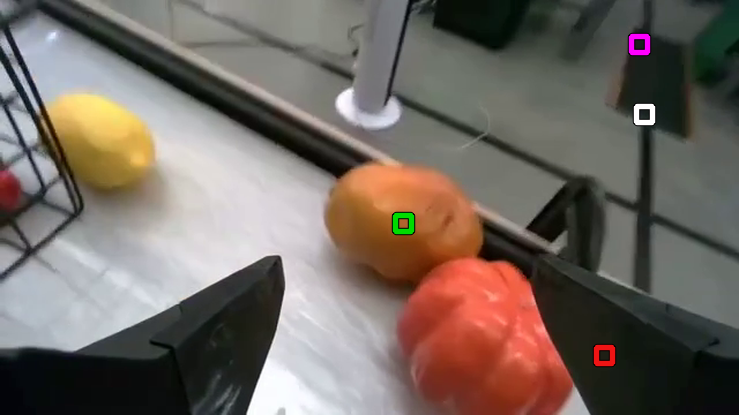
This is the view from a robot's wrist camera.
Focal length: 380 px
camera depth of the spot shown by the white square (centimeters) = 205
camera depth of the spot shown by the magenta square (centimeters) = 268
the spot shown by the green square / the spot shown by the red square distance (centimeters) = 13
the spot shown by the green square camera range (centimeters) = 20
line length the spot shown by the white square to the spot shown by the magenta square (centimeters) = 101
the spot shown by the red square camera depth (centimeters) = 8
